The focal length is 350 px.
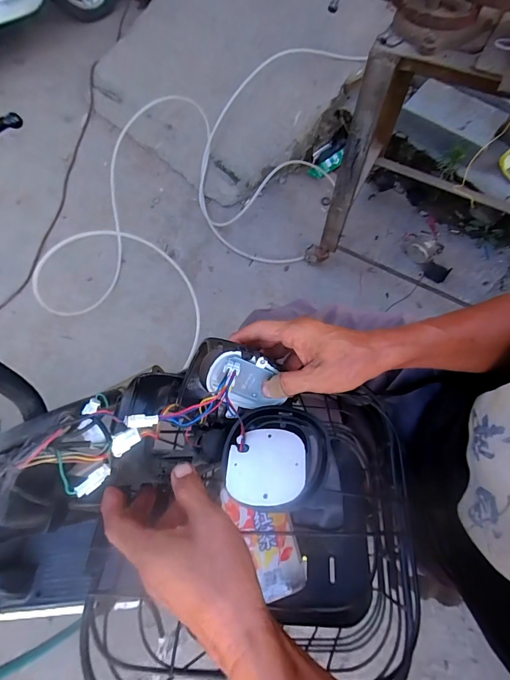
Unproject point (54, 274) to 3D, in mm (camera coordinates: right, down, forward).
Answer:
(-700, -242, 1276)

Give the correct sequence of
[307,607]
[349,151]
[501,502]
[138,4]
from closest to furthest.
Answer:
[501,502] → [307,607] → [349,151] → [138,4]

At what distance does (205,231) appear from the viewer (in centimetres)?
138.2

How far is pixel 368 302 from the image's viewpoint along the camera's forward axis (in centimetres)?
120.4

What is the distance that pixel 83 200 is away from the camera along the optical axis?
4.839 feet

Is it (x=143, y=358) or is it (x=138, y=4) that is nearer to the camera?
(x=143, y=358)

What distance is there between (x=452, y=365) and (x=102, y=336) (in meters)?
1.172

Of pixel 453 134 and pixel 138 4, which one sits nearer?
pixel 453 134

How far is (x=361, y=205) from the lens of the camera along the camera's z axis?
129.7cm

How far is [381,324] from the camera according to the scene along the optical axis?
0.546 metres

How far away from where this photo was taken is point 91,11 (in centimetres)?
172.3

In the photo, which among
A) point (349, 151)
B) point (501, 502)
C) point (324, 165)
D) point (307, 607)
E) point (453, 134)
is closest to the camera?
point (501, 502)

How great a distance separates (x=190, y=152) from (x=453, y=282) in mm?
1151

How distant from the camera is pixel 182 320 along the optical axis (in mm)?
1283

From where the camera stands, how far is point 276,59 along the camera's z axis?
120.9 cm

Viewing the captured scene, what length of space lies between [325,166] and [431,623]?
5.000ft

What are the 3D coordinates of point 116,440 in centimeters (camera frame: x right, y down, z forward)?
(-11.4, 8.1, 31.3)

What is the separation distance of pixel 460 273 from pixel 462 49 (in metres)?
0.747

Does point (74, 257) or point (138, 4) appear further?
point (138, 4)

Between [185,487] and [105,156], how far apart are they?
5.305 feet

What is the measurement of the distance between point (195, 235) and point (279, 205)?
1.173ft

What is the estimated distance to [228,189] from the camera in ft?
4.425

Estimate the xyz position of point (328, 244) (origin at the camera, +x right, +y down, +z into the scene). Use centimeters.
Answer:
(25.8, -33.7, 115.7)
